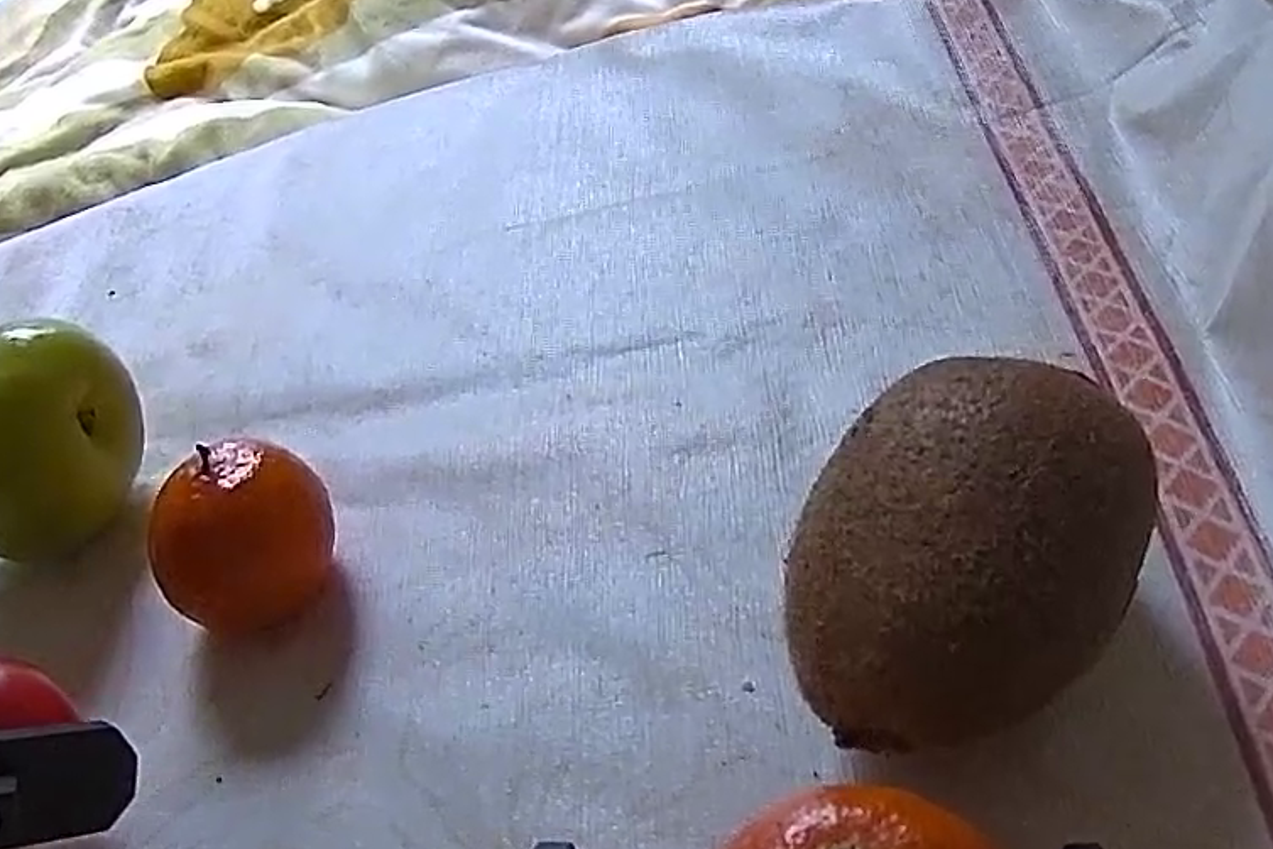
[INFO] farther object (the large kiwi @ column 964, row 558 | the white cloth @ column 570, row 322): The white cloth.
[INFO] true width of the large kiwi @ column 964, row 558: 5cm.
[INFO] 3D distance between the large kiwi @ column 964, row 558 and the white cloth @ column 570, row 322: 15cm.
